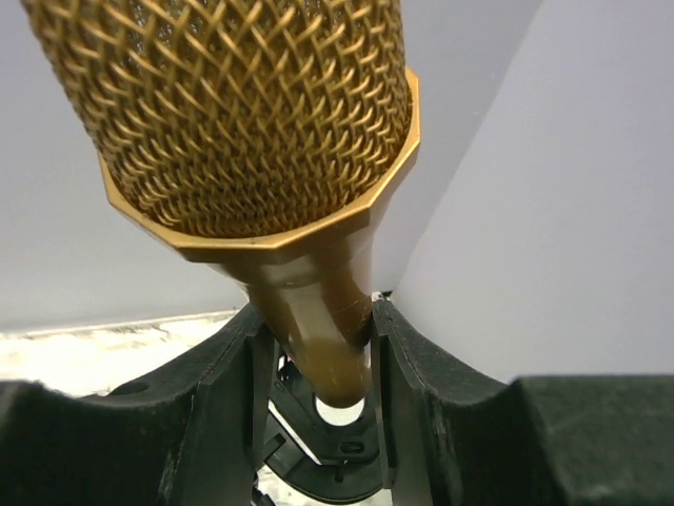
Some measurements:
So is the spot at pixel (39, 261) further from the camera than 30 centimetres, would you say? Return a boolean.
true
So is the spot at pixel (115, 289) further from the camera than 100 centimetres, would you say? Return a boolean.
false
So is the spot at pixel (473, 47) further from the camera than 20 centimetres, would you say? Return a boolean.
true
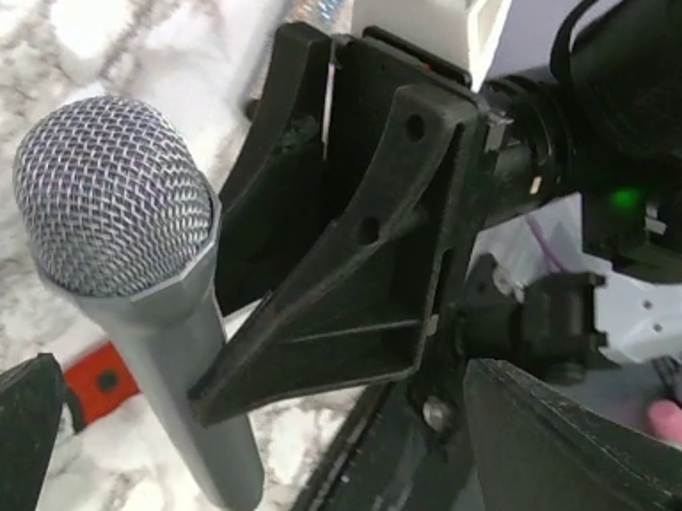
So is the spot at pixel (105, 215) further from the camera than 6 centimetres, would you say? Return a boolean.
true
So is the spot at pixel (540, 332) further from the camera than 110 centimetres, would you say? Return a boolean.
false
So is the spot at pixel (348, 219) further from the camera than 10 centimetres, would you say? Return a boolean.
true
